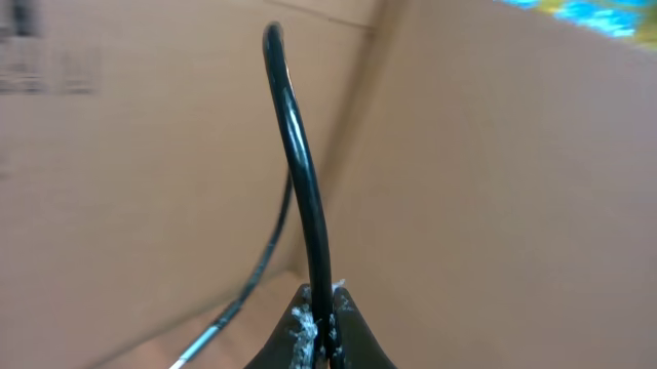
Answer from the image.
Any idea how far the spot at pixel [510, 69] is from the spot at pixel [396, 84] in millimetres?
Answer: 201 millimeters
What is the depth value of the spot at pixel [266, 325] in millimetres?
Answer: 791 millimeters
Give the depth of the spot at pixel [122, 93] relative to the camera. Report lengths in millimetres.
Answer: 415 millimeters
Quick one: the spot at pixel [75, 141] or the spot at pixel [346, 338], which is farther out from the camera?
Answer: The spot at pixel [75, 141]
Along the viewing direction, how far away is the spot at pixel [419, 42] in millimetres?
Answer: 595 millimeters
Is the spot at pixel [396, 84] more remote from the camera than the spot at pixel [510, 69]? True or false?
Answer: True
